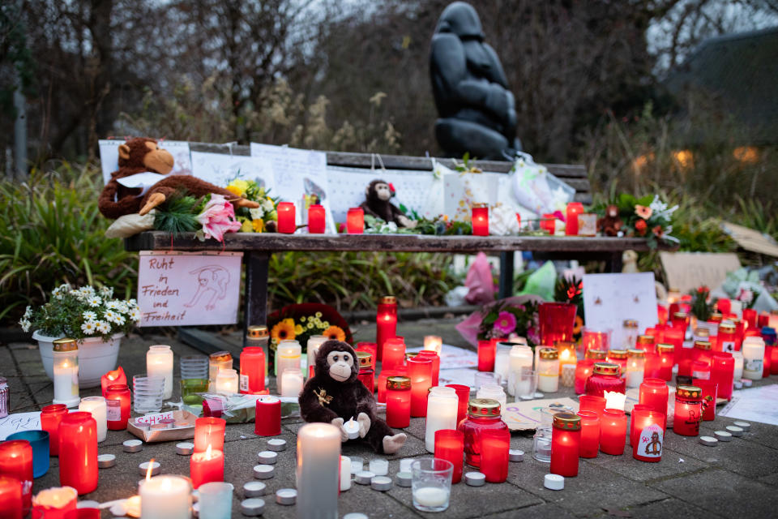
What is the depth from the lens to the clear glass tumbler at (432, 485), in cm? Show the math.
Edges: (432, 457), (432, 512)
Actual size across the view ≈ 15.5 cm
Size in pixels = 512 - 457 = 55 px
Focal length ≈ 620 px
Depth = focal length × actual size / size in pixels = 620 × 15.5 / 55 = 174.7 cm
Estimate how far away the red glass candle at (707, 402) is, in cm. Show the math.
Edges: (705, 379), (703, 420)
Actual size across the view ≈ 18.2 cm
Size in pixels = √((705 - 703)² + (420 - 379)²) = 41 px
Depth = focal length × actual size / size in pixels = 620 × 18.2 / 41 = 275.2 cm
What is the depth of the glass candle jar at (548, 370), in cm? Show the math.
Edges: (547, 347), (547, 393)
Actual size across the view ≈ 23.4 cm
Size in pixels = 393 - 347 = 46 px
Depth = focal length × actual size / size in pixels = 620 × 23.4 / 46 = 315.4 cm
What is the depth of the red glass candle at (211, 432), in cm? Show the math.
Edges: (203, 417), (203, 452)
Actual size across the view ≈ 10.7 cm
Size in pixels = 452 - 417 = 35 px
Depth = focal length × actual size / size in pixels = 620 × 10.7 / 35 = 189.5 cm
